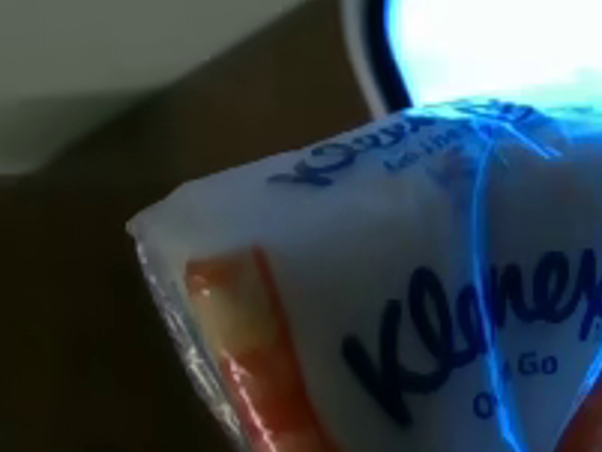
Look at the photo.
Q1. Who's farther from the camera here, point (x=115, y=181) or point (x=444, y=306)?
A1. point (x=115, y=181)

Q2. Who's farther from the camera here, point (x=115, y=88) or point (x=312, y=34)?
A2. point (x=115, y=88)

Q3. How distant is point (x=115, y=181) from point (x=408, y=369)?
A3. 19.3 inches

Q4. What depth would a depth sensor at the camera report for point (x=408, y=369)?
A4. 3.4 inches

